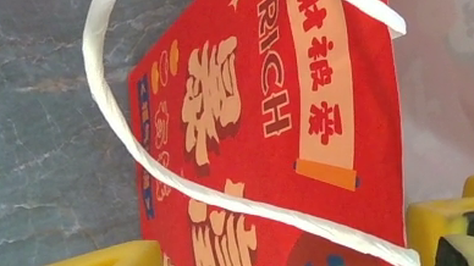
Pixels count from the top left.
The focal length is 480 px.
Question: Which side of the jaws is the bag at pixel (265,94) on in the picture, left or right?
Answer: left

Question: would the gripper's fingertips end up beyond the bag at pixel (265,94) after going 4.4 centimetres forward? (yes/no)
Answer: no

